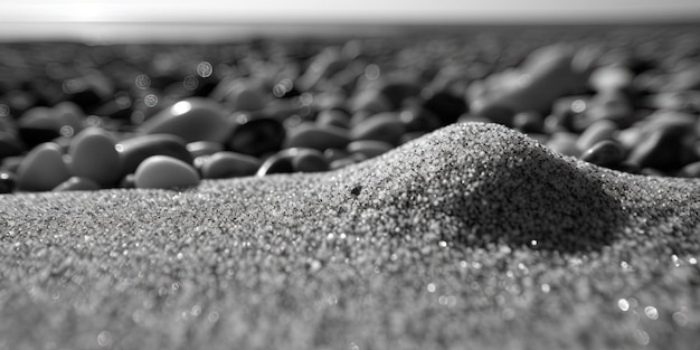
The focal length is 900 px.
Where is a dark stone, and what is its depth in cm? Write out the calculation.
Position in the image: (150, 149)
Opposite edges: (120, 154), (185, 145)
Size in pixels = √((185 − 120)² + (154 − 145)²) = 66 px
Real size ≈ 4.1 cm
Depth = focal length × real size ÷ size in pixels = 900 × 4.1 ÷ 66 = 55.9 cm
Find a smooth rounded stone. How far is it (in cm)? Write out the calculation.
Position in the image: (537, 82)
Opposite edges: (473, 112), (574, 65)
Size in pixels = √((574 − 473)² + (112 − 65)²) = 111 px
Real size ≈ 9.7 cm
Depth = focal length × real size ÷ size in pixels = 900 × 9.7 ÷ 111 = 78.6 cm
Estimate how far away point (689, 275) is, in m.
0.397
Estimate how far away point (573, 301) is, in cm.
38.6
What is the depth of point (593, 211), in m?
0.430
